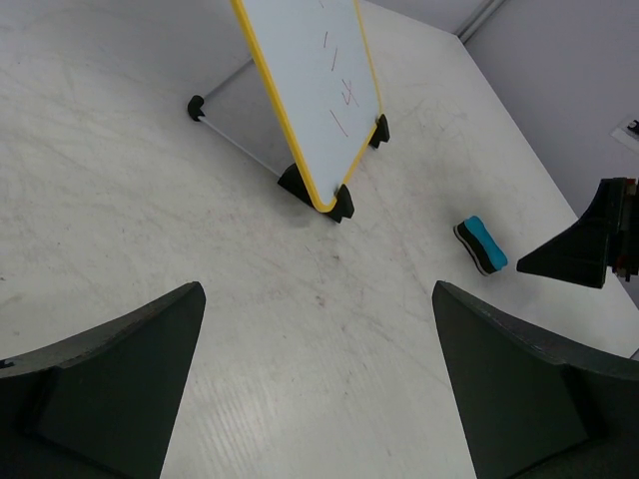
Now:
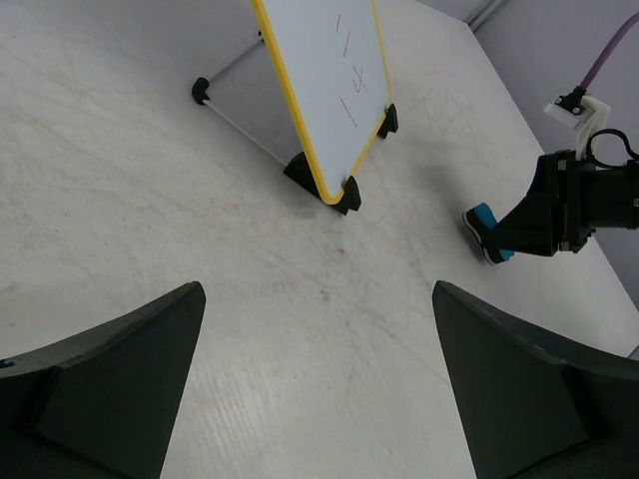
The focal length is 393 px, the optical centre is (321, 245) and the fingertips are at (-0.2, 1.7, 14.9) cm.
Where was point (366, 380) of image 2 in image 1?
[364, 383]
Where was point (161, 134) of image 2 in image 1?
[158, 150]
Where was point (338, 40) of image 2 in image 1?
[326, 55]
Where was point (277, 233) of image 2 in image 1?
[272, 241]
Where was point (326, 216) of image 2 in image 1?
[321, 224]
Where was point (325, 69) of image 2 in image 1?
[314, 82]
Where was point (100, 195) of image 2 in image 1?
[100, 208]
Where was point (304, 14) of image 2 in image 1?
[290, 32]
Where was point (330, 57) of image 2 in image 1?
[318, 70]
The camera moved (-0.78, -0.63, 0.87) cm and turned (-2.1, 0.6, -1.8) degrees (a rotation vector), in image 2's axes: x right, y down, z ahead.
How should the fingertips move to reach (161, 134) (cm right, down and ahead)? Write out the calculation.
Same point in image 1: (158, 150)
Lens distortion: small
Corrected for the turn = (158, 150) rotated by (2.1, -0.6, 1.8) degrees = (155, 129)
Shift in x = 155 - 161 = -6 px, too small to triangulate
Depth by eye: about 30.1 cm
Right of the camera: about -12.4 cm
Down from the camera: about -8.6 cm
From the fingertips = (right, down, depth) - fingertips = (-12.4, -8.6, 30.1) - (-0.2, 1.7, 14.9) = (-12.2, -10.3, 15.2) cm
If I closed now, would that point be between the fingertips? no
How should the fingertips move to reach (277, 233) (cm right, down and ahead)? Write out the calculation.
Same point in image 1: (272, 241)
Lens distortion: small
Corrected for the turn = (272, 241) rotated by (2.1, -0.6, 1.8) degrees = (268, 225)
Shift in x = 268 - 277 = -9 px, too small to triangulate
Depth by eye: about 32.2 cm
Right of the camera = (x - centre x) * depth / focal length = (277 - 321) * 32.2 / 393 = -3.6 cm
Down from the camera = (y - centre y) * depth / focal length = (233 - 245) * 32.2 / 393 = -1.0 cm
From the fingertips = (right, down, depth) - fingertips = (-3.6, -1.0, 32.2) - (-0.2, 1.7, 14.9) = (-3.4, -2.7, 17.3) cm
If I closed now, would that point be between the fingertips? no
